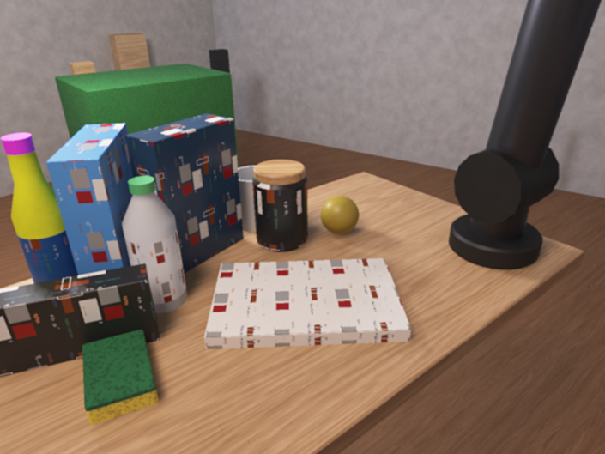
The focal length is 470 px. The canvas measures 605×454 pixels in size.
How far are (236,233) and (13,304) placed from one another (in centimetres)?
35.4

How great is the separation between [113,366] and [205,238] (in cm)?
26.8

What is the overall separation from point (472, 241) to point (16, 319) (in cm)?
60.6

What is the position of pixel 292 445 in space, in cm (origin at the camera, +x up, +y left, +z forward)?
(-20.5, 1.0, 43.2)

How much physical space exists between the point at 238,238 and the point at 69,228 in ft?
0.94

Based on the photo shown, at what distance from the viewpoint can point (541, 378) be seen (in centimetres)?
131.2

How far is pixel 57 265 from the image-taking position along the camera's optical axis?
588 millimetres

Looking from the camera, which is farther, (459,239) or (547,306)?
(547,306)

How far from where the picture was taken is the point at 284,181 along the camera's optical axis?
2.307ft

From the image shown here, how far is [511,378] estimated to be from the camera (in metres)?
1.31

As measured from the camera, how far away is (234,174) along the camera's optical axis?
742 mm

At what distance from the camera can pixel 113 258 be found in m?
0.58

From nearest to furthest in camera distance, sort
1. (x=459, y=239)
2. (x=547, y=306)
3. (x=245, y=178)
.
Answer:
1. (x=459, y=239)
2. (x=245, y=178)
3. (x=547, y=306)

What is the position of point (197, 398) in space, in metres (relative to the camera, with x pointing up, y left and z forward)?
(-0.179, 0.109, 0.486)

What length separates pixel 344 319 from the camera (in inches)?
22.43

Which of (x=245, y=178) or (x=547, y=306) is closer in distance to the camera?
(x=245, y=178)

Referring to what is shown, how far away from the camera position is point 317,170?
114.05 inches

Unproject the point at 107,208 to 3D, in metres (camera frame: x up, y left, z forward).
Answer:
(0.021, 0.229, 0.555)

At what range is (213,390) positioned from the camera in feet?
1.63

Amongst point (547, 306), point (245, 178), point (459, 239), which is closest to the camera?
point (459, 239)

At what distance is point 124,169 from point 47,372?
10.70 inches

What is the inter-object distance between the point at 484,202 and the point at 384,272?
182 millimetres
